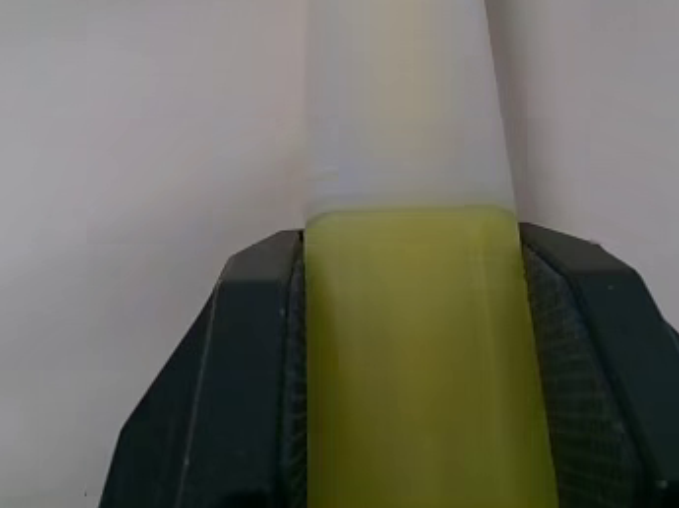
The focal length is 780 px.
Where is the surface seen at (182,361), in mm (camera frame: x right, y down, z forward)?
(-14, 9, 68)

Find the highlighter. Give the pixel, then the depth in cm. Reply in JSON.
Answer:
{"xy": [402, 164], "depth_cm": 9.2}

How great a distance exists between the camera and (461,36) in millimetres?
101

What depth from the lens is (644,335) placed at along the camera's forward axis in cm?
6.9

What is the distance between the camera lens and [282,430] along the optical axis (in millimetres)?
64

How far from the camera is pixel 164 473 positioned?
6.2 cm

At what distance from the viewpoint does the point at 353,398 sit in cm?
8.0

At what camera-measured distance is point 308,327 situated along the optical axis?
83 millimetres

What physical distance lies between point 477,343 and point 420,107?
31 mm

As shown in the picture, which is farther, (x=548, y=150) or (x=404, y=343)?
(x=548, y=150)

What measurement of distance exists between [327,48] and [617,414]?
6.0cm

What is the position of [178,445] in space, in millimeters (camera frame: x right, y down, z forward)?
(-13, 15, 64)

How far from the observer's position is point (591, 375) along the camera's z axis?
0.068 metres

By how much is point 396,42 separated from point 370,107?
0.011m

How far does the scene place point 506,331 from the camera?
0.083m
